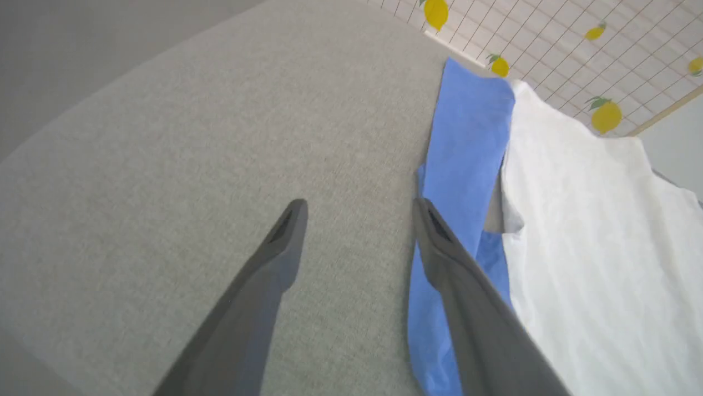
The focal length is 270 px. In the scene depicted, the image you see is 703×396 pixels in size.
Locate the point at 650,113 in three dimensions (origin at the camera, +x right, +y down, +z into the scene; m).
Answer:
(0.831, -0.235, 0.711)

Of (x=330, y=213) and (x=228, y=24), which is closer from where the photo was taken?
(x=330, y=213)

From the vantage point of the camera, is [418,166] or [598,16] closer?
[418,166]

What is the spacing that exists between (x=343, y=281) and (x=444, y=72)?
25.5cm

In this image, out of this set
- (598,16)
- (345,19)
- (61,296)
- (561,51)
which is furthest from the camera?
(561,51)

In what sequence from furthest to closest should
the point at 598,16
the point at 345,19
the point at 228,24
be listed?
the point at 598,16, the point at 345,19, the point at 228,24

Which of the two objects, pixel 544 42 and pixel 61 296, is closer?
pixel 61 296

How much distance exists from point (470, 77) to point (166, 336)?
1.193 feet

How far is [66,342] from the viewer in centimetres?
13.4

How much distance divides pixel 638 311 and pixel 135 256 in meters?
0.393

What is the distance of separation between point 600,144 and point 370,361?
14.65 inches

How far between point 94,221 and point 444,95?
0.309 meters

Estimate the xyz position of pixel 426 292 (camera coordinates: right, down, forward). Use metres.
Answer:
(0.051, 0.064, 0.187)

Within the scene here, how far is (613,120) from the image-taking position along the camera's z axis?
77.4 cm

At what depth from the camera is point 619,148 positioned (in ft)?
1.100

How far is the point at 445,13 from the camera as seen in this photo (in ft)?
2.613

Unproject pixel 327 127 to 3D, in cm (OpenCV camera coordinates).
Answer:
(-2.1, -6.0, 23.0)

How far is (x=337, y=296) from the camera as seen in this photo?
0.594 feet

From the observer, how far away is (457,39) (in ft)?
2.630

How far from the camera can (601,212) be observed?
0.267 meters

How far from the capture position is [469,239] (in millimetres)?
210

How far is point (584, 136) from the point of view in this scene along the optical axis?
322 millimetres

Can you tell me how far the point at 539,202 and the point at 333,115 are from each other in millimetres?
204
